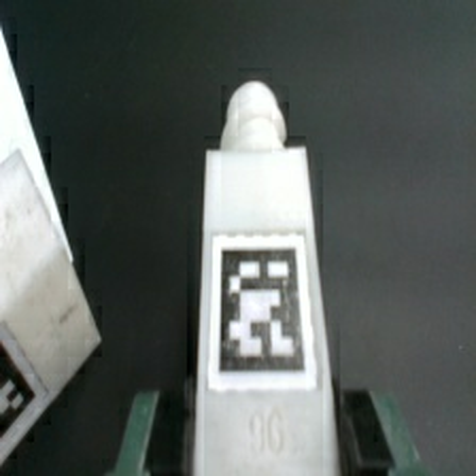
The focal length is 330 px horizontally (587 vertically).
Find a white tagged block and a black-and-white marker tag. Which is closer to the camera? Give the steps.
White tagged block: at (47, 330), depth: about 9.7 cm
Black-and-white marker tag: at (260, 324), depth: about 7.1 cm
Depths: 7.1 < 9.7
Closer: black-and-white marker tag
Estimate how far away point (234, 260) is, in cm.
7.7
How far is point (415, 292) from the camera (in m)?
0.119
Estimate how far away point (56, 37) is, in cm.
17.9
